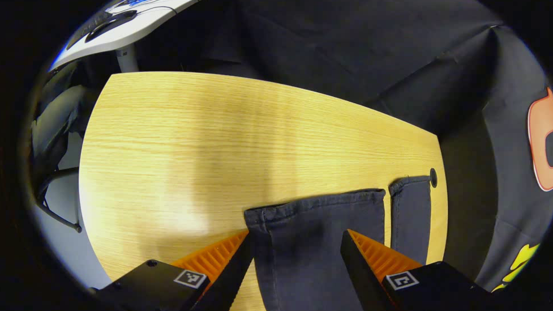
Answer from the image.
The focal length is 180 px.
From the desk seen at (179, 143) to the jeans seen at (313, 251) it is 0.181 m.
From the spot at pixel (345, 49) to the spot at pixel (258, 162) it is 0.471 m.
From the spot at pixel (395, 52) to the spot at pixel (252, 289) it is 0.626 m.
From the spot at pixel (262, 101) to the spot at pixel (418, 122) it is 0.595 m.
When the desk seen at (179, 143) and the spot at pixel (395, 52) are compared by camera distance, the farther is the spot at pixel (395, 52).
Of the jeans seen at (313, 251) and the spot at pixel (418, 122), the lower depth value goes to the jeans seen at (313, 251).
Between the spot at pixel (270, 32) and the spot at pixel (252, 289), the one lying at greater depth is the spot at pixel (270, 32).
The depth at the spot at pixel (258, 162) is 0.174 m.
